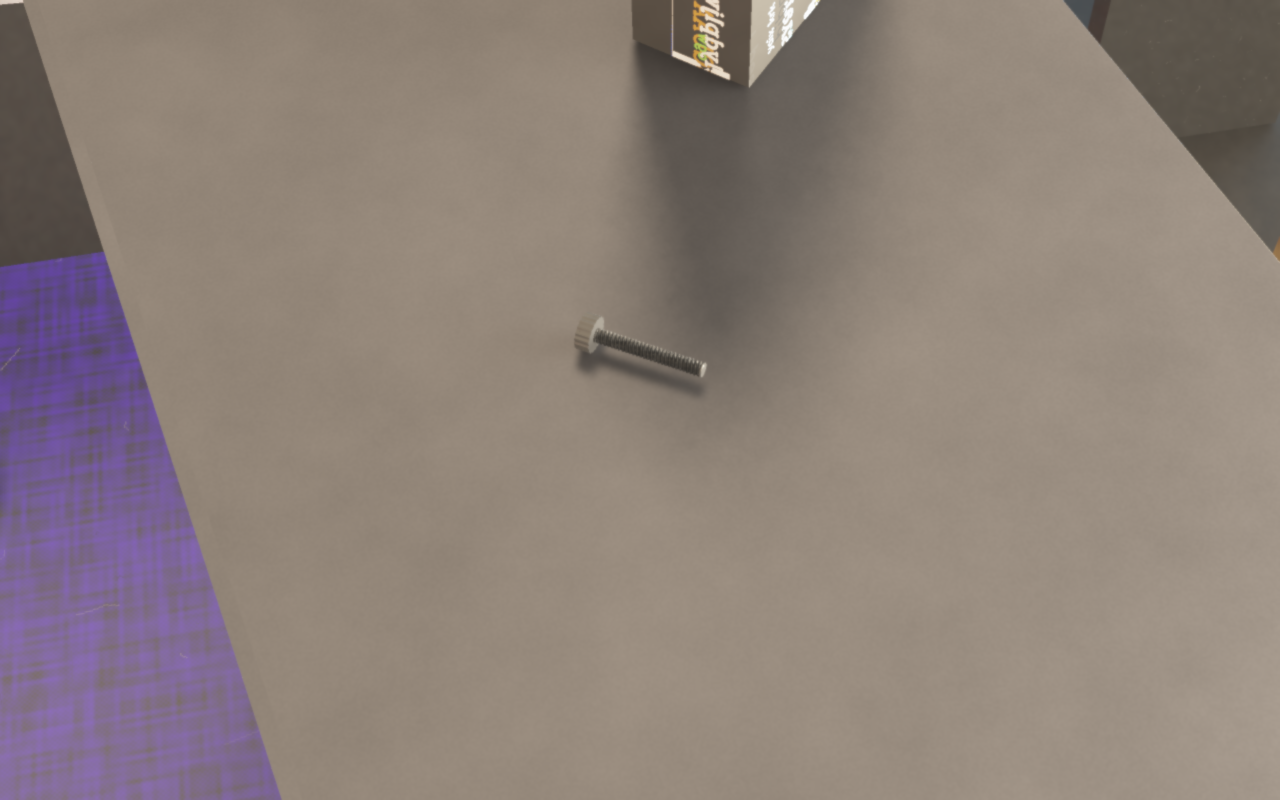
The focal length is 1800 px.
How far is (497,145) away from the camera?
49.0 centimetres

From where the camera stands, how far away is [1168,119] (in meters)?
2.277

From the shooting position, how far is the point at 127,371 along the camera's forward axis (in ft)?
3.484

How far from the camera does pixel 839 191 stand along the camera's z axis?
0.477m

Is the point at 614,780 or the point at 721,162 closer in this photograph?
the point at 614,780

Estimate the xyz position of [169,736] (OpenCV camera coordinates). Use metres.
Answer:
(-0.242, 0.173, 0.925)

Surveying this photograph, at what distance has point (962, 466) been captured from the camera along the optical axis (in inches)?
16.76

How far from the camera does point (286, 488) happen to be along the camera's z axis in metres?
0.426

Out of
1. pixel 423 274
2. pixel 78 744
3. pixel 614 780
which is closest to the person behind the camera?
pixel 614 780

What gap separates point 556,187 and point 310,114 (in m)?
0.075

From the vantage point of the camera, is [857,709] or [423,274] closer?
[857,709]

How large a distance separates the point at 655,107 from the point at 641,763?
19.5 centimetres

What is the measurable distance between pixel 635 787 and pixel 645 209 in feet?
0.533

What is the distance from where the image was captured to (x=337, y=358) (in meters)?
0.448

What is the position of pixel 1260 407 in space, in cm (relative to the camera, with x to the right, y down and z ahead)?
(15.0, 0.2, 43.4)

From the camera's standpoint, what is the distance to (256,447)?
0.433 m

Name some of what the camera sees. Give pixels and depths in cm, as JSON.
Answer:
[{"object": "bolt", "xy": [597, 335], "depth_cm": 44.3}]

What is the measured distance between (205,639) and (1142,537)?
0.652 m
